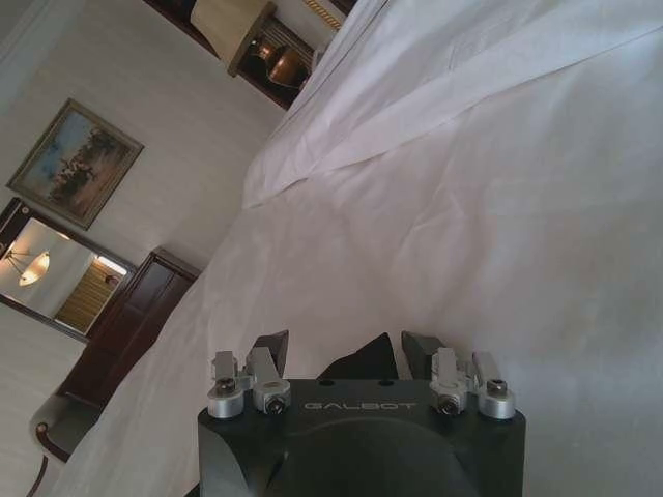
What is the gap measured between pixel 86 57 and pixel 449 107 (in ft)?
11.969

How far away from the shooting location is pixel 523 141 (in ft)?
0.691

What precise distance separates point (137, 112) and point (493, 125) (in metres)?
3.519

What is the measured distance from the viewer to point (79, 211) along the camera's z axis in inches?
123.19

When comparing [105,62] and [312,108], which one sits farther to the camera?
[105,62]

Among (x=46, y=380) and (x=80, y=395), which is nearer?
(x=80, y=395)

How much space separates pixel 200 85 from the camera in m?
3.312

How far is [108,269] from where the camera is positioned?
126.07 inches

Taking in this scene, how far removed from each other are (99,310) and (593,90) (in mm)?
3626

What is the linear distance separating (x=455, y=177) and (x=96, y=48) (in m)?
3.702

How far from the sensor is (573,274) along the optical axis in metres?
0.145

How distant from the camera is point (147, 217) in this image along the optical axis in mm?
3284

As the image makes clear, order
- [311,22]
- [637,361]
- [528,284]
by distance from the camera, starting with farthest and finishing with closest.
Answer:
[311,22] > [528,284] > [637,361]

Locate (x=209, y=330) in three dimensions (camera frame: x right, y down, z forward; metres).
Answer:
(-0.186, 0.125, 0.641)

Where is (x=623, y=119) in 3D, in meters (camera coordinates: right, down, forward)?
(0.118, -0.053, 0.161)

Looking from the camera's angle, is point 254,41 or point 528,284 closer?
point 528,284

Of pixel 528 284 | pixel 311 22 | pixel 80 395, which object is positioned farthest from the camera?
pixel 80 395

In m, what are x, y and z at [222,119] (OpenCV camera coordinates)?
(-0.879, -1.113, 3.386)

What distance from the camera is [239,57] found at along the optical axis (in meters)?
2.116

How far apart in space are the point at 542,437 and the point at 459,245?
107mm

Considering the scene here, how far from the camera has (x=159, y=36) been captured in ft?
10.482

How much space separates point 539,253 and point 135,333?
124.78 inches

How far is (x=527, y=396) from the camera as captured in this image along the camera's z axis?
0.443ft
